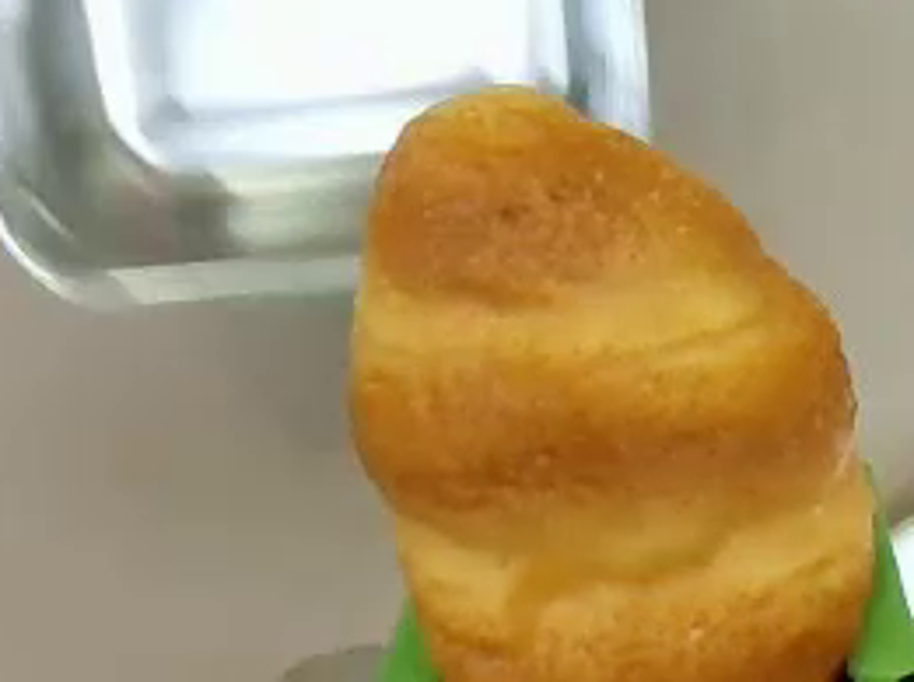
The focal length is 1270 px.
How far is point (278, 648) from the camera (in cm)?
31.2
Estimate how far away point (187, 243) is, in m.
0.25
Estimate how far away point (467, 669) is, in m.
0.11
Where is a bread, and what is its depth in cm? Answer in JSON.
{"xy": [600, 389], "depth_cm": 10.2}
